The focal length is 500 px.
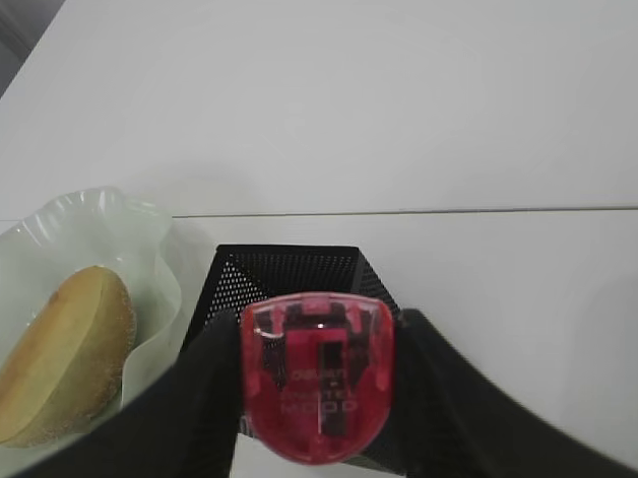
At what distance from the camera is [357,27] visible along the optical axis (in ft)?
1.47

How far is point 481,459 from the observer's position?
2.51 inches

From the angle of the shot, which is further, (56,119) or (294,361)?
(56,119)

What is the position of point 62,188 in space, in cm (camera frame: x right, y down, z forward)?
(-25.8, -5.1, 50.4)

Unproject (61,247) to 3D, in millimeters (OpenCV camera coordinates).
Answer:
(-207, 6, 405)

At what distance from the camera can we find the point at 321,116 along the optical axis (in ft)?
1.34

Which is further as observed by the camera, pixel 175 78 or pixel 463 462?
pixel 175 78

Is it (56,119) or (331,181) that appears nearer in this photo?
(331,181)

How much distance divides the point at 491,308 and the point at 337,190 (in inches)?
5.47

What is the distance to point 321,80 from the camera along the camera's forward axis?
431 millimetres

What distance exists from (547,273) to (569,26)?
0.20 m

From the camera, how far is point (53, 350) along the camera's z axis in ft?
1.00

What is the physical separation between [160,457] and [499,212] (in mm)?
275

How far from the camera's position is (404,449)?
107 millimetres

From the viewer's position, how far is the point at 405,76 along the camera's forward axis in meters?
0.39

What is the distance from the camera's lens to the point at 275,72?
46.3 centimetres

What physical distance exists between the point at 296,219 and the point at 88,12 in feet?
1.84
